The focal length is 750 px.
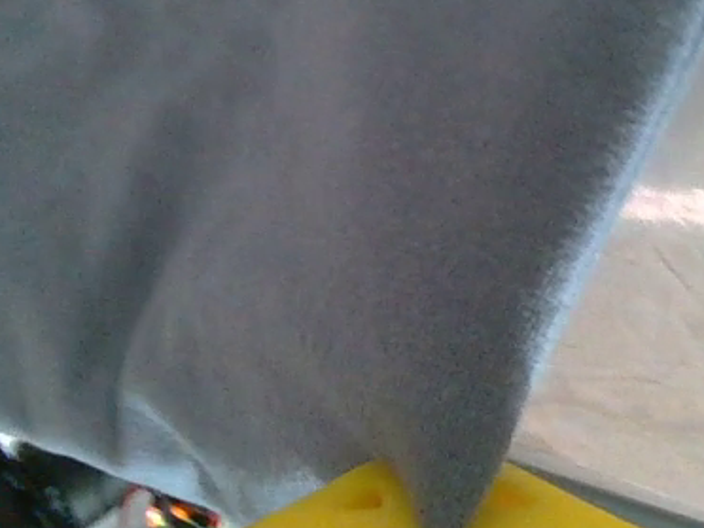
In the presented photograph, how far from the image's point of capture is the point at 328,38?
16.7 cm

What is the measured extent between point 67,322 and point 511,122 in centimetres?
12.5

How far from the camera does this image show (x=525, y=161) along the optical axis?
11.4cm

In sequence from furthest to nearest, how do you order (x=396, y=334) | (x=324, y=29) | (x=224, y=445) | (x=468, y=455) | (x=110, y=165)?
(x=110, y=165), (x=324, y=29), (x=224, y=445), (x=396, y=334), (x=468, y=455)

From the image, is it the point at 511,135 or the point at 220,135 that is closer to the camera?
the point at 511,135

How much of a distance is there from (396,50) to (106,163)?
9.5 centimetres

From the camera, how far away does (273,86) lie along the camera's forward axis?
0.583 ft

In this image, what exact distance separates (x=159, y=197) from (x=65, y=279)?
3.2 cm

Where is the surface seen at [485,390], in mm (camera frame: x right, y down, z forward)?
(16, 15, 90)

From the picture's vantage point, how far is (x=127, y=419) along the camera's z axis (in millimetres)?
177

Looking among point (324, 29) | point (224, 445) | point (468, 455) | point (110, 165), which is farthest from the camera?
point (110, 165)

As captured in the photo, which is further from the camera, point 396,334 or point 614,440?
point 614,440

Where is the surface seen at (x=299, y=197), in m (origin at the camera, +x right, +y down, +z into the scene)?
(-0.010, -0.013, 0.151)

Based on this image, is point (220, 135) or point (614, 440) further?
point (614, 440)

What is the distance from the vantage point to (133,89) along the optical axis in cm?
21.2

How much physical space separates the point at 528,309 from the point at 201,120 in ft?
0.401

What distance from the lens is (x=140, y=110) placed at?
207 mm

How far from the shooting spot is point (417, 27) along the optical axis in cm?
14.7

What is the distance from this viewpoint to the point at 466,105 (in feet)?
0.420

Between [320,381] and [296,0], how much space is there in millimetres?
105

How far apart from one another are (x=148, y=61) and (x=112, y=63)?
0.015 m

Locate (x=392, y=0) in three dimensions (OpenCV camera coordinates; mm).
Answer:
(9, -56, 156)

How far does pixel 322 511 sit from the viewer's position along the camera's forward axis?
0.078m
